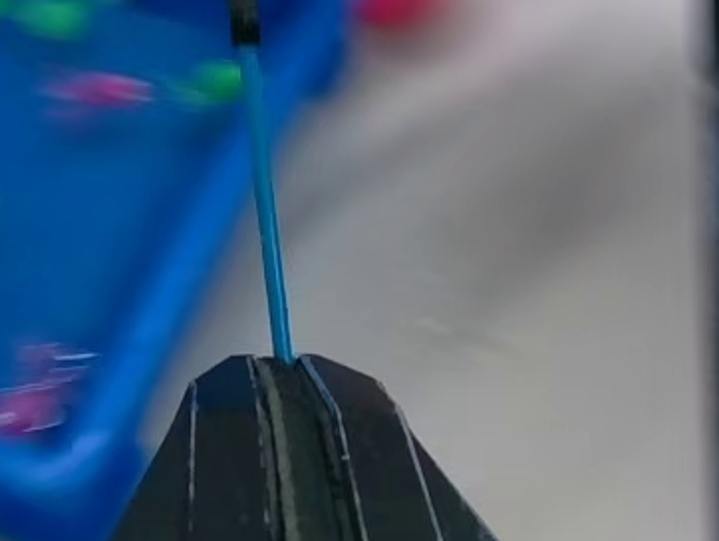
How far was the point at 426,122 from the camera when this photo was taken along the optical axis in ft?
1.298

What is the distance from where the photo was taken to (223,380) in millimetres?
76

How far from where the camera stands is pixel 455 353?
316mm

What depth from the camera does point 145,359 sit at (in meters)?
0.200

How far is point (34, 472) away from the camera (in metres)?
0.172

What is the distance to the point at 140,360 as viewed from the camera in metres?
0.199

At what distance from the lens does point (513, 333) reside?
328mm

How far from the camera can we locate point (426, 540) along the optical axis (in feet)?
0.202
